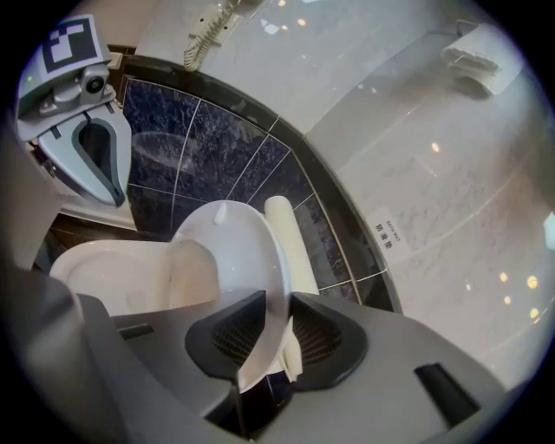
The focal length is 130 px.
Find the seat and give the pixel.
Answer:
(234, 251)

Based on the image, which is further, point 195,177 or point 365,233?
point 195,177

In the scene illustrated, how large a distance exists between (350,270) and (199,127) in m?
0.543

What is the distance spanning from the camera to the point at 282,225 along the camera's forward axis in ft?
1.040

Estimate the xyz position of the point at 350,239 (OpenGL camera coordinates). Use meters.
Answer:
(0.148, -0.024, -0.244)

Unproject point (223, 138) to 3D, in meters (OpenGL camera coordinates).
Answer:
(-0.173, 0.285, -0.351)

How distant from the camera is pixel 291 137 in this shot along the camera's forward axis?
15.62 inches

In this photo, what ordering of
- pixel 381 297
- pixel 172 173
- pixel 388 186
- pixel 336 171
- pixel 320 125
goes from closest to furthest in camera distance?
pixel 381 297 < pixel 388 186 < pixel 336 171 < pixel 320 125 < pixel 172 173

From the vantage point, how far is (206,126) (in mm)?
303

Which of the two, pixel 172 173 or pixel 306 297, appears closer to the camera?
pixel 306 297

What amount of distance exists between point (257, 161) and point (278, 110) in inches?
7.72

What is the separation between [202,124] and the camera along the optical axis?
29.4 cm

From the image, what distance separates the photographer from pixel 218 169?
17.61 inches

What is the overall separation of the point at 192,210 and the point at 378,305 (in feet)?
2.548

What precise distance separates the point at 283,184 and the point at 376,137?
12.33 inches

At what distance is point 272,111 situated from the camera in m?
0.312

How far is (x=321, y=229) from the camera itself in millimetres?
304

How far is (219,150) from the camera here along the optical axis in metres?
0.384
